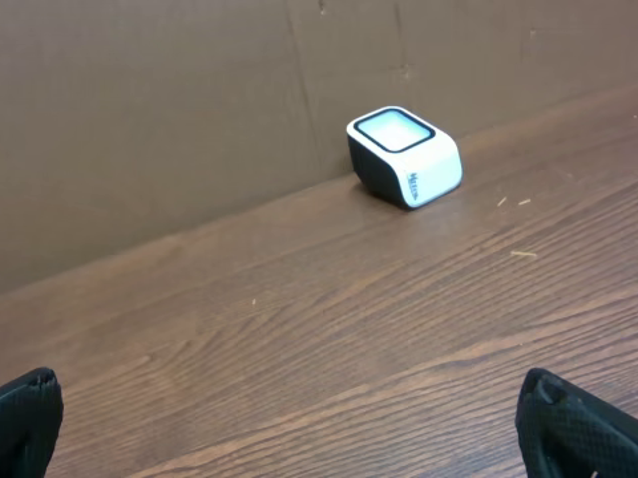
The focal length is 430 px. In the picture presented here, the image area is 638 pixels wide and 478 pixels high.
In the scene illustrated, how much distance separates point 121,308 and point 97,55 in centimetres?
31.4

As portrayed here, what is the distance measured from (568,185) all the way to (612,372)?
10.32 inches

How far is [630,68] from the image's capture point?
0.71 m

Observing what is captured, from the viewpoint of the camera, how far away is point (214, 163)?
604 millimetres

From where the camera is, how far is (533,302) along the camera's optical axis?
1.139ft

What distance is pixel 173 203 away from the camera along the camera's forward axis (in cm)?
61.5

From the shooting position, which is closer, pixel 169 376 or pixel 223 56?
pixel 169 376

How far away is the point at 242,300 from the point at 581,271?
300mm

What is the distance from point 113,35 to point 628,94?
28.38 inches

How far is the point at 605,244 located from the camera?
38.7 centimetres

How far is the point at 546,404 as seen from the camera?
83 millimetres

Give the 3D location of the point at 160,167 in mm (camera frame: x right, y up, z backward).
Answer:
(-223, 100, -589)

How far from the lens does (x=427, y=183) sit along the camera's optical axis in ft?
1.67

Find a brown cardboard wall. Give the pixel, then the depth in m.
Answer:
(121, 120), 0.549 m

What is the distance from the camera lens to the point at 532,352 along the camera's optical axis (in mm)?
307

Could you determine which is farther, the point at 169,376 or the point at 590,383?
the point at 169,376

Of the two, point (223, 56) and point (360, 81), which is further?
point (360, 81)

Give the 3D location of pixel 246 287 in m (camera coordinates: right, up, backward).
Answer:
(-0.078, -0.052, -0.454)
